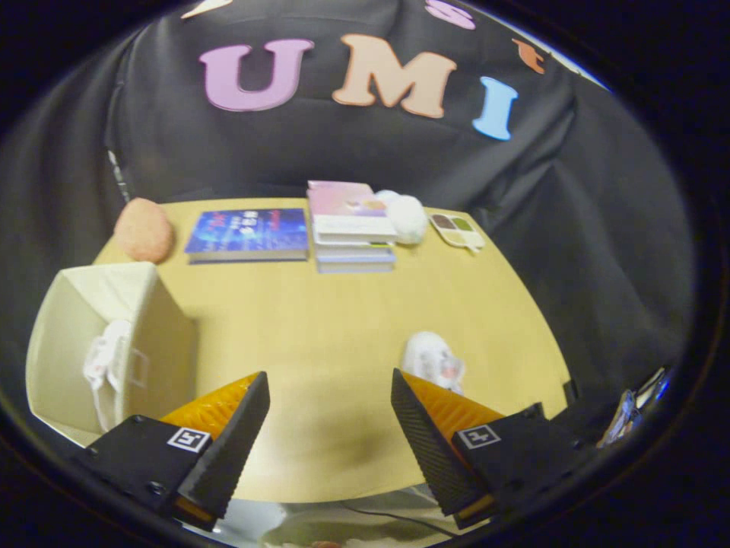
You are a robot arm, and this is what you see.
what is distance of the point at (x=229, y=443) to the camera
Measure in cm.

approximately 6.3 cm

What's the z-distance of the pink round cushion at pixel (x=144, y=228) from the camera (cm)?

approximately 37.1 cm

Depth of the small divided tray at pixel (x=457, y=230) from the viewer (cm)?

approximately 71.8 cm

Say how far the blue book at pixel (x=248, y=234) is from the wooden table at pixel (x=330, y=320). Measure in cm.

approximately 27.4 cm

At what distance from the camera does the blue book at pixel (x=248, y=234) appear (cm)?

approximately 48.3 cm

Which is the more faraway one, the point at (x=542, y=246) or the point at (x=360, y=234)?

the point at (x=542, y=246)

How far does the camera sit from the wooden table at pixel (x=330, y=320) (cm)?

approximately 42.7 cm

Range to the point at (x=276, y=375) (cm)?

approximately 32.6 cm

